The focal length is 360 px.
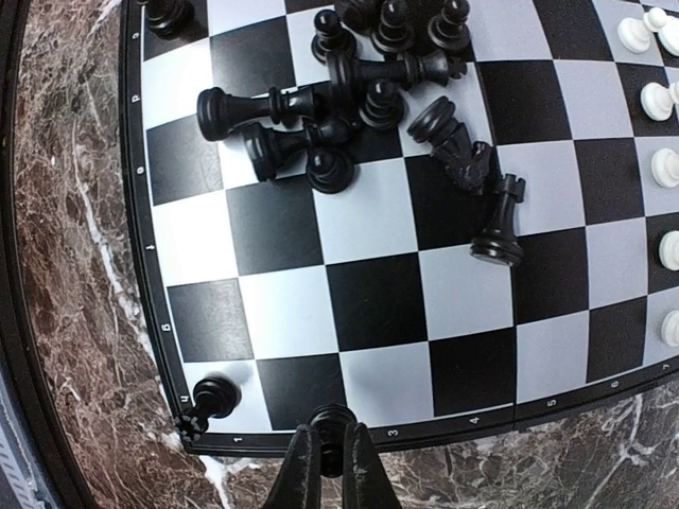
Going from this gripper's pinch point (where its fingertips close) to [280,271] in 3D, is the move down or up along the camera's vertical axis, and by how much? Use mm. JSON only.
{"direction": "up", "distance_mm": 46}

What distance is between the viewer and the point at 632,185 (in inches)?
4.12

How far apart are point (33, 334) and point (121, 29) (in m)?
0.178

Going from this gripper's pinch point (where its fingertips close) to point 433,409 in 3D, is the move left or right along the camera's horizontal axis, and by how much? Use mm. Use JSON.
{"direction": "right", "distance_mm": 38}

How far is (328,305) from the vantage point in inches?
4.88

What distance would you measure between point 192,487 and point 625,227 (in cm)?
23.8

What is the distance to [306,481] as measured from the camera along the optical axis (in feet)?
0.215

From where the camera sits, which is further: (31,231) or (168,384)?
(31,231)

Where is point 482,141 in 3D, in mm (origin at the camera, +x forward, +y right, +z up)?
(105, 48, 36)

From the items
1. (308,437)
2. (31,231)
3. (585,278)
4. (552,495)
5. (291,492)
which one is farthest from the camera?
(31,231)

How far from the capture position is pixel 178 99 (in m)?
0.123

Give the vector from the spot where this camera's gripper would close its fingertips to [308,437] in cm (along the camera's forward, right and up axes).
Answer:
(-1.0, -0.6, 0.6)

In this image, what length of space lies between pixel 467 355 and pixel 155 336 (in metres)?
0.121

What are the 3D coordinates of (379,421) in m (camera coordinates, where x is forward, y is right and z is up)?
(0.126, 0.019, -0.062)

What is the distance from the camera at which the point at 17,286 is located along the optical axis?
0.542 feet

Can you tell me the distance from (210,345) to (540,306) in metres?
0.123

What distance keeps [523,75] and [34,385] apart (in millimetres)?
307

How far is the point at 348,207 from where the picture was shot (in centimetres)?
12.0

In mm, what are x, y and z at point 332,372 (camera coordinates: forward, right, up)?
(126, 1, -42)

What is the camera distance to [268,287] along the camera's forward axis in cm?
12.6

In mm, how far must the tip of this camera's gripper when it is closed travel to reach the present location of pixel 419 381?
44

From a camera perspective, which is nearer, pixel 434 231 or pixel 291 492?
pixel 291 492

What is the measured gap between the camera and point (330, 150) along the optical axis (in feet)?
0.367

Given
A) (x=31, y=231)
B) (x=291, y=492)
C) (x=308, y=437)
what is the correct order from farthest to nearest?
(x=31, y=231) → (x=308, y=437) → (x=291, y=492)

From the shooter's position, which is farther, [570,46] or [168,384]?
[168,384]

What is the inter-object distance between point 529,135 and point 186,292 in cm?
13.8

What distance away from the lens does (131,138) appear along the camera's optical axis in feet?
0.419
